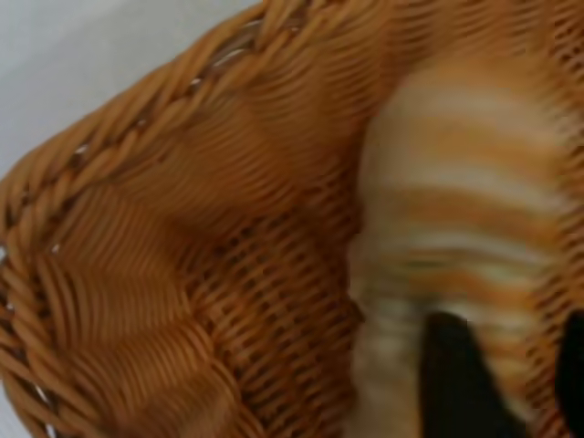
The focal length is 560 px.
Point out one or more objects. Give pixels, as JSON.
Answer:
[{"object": "long bread", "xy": [465, 228]}]

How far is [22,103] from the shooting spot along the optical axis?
0.668ft
